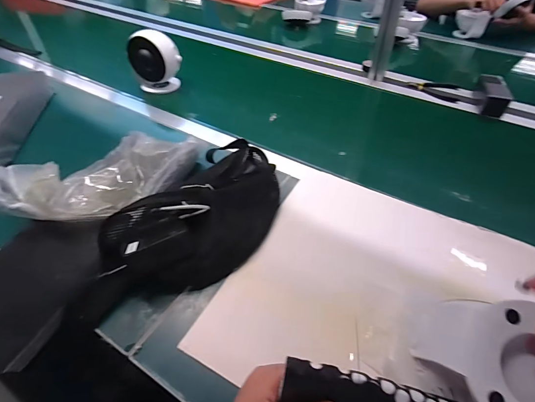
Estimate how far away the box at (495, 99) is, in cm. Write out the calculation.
Edge pixels: (492, 75), (492, 118)
Actual size: about 11.2 cm
Apparent size = 118 - 75 = 43 px
Focal length: about 290 px
Distance = focal length * actual size / apparent size = 290 * 11.2 / 43 = 75.5 cm
